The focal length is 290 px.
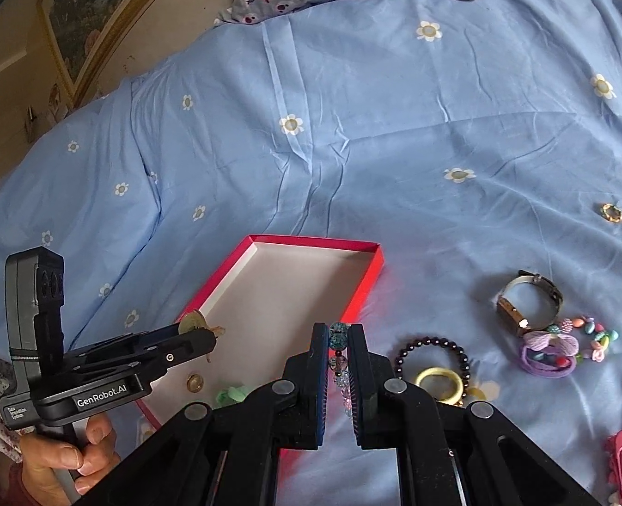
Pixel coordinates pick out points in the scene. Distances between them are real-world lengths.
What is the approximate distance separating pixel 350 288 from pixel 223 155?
487 millimetres

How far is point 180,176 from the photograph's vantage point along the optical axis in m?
0.73

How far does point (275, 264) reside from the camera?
388 millimetres

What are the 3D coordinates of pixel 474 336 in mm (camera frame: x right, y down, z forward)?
(134, 69, 200)

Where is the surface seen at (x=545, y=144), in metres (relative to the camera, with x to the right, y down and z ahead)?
(0.341, -0.164, 0.289)

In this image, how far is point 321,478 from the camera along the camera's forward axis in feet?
0.52

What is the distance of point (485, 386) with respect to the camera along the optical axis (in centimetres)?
16.5

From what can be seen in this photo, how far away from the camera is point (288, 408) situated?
0.232 feet

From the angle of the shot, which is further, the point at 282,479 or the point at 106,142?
the point at 106,142

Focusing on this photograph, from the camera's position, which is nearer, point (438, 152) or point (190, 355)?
point (190, 355)

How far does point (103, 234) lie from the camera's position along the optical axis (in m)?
0.68

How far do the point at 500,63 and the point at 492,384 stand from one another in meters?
0.48

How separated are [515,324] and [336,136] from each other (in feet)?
1.43

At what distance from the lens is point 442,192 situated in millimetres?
341

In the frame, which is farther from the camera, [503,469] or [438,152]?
[438,152]

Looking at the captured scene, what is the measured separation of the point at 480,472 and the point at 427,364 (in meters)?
0.18

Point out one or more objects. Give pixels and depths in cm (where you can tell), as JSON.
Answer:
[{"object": "dark bead bracelet", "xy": [434, 349]}, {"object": "red box", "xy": [369, 282], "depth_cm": 28.3}, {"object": "yellow ring", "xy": [439, 385]}, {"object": "red clip", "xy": [620, 463]}, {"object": "pastel beaded bracelet", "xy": [338, 337]}, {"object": "blue flowered bedspread", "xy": [420, 134], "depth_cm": 42.2}]

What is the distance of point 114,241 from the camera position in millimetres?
688
